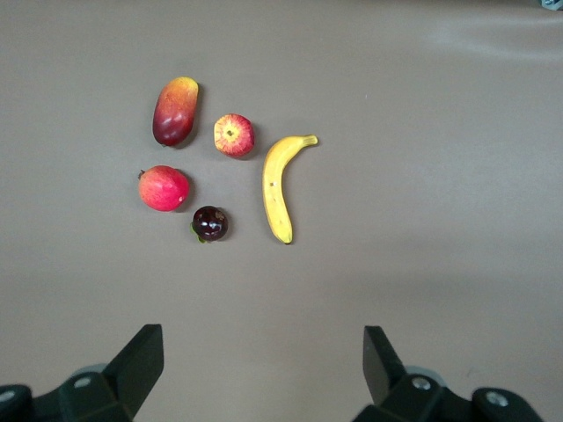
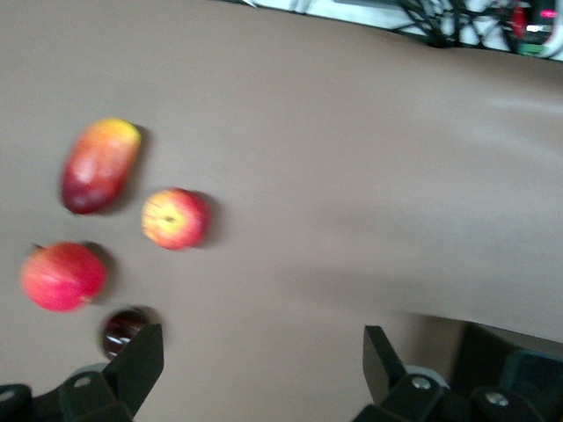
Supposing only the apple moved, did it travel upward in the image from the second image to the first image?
yes
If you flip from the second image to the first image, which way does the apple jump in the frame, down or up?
up
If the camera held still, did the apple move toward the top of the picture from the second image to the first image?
yes
